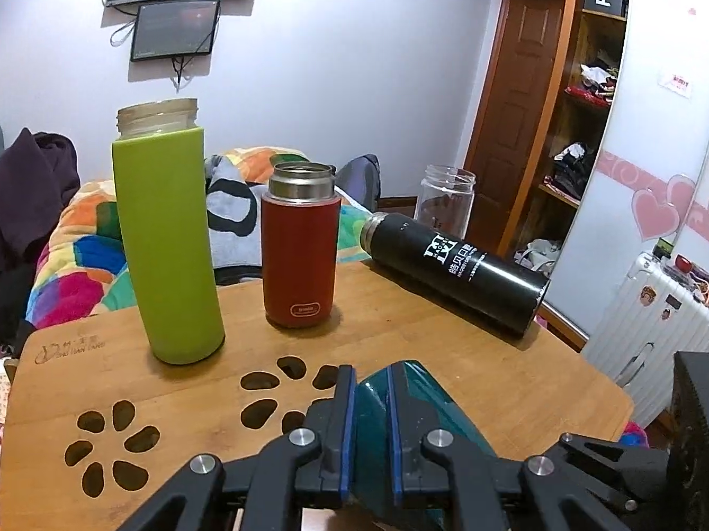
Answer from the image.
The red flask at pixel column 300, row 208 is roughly 5.7 centimeters across.
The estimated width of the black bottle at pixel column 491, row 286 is 5.7 centimeters.
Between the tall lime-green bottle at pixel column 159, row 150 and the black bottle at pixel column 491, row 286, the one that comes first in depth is the tall lime-green bottle.
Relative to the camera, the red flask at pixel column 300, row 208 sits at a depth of 21.0 centimeters.
